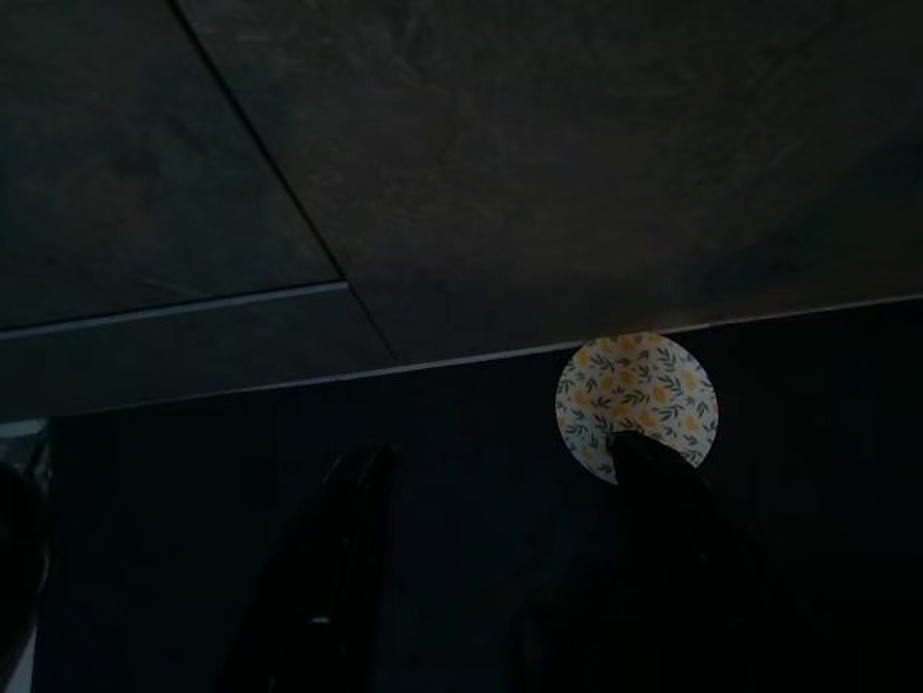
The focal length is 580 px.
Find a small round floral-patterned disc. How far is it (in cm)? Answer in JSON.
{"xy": [639, 383], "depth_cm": 70.8}
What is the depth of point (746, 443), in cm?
68.4
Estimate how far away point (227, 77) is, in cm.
21.3
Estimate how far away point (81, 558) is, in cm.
70.9
